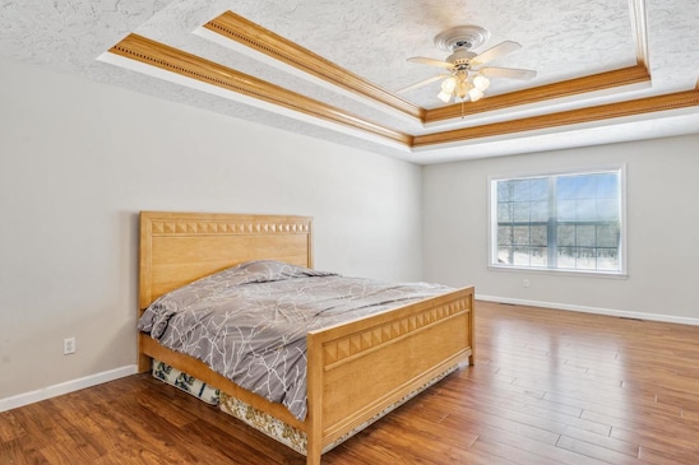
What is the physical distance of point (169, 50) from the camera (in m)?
2.97

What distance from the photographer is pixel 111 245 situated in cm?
312

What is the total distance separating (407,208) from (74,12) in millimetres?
5146

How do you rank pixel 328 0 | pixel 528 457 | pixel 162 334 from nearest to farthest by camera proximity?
1. pixel 528 457
2. pixel 328 0
3. pixel 162 334

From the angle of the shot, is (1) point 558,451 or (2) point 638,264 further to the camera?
(2) point 638,264

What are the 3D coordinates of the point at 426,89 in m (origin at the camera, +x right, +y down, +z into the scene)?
(0.81, -1.50, 4.13)

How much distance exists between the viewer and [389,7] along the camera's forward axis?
8.31 ft

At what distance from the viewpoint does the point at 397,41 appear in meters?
3.02

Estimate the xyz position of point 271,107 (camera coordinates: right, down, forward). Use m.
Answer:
(-0.75, -1.21, 3.83)

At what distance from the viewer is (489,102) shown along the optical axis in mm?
4427

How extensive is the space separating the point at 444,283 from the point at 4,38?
19.6 feet

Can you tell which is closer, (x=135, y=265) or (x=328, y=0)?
(x=328, y=0)

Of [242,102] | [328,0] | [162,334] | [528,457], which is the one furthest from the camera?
[242,102]

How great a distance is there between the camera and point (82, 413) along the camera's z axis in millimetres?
2590

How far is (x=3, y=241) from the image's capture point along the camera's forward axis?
2.62m

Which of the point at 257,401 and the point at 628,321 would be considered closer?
the point at 257,401

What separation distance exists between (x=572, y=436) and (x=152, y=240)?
3.22 m

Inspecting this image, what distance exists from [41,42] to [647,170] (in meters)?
6.10

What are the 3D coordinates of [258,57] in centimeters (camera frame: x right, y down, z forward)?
(-70, -134, 303)

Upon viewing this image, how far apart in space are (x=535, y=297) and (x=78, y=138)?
5704 mm

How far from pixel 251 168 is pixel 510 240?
410 cm

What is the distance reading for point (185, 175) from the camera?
359cm

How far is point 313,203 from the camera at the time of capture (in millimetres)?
4877
